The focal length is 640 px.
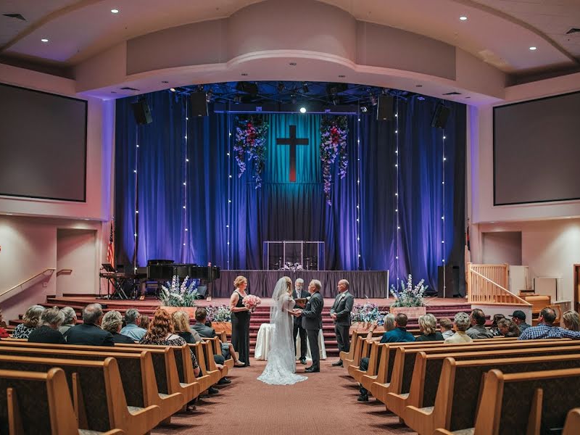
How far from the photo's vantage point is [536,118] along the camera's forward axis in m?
14.7

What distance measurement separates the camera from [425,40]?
46.6ft

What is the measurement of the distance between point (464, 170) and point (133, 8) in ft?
30.6

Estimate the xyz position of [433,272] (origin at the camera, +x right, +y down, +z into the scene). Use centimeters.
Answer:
(390, 150, 1726)

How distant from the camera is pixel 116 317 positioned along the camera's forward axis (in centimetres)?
554

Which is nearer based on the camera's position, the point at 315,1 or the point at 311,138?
the point at 315,1

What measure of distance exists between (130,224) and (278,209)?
4.41 m

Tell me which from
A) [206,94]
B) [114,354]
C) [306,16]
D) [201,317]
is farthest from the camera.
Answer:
[206,94]

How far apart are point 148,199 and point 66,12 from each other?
580 centimetres

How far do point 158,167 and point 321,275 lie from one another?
5.35 m

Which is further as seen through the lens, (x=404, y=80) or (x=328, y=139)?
(x=328, y=139)

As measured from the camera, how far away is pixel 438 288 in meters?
16.9

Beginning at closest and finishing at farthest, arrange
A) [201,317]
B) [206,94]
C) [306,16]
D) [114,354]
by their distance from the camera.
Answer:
[114,354] → [201,317] → [306,16] → [206,94]

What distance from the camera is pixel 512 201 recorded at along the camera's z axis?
49.4ft

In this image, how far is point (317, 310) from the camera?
9.24 metres

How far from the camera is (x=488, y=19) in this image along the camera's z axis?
496 inches

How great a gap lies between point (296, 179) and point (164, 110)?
4222 millimetres

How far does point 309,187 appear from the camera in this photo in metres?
18.8

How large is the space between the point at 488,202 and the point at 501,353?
1216 cm

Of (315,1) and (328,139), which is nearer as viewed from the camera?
(315,1)

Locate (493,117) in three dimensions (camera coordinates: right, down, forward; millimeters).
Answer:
(4970, -2454, 15533)

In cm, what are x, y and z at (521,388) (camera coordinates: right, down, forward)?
(107, 79, 294)

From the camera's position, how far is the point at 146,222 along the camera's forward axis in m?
16.8
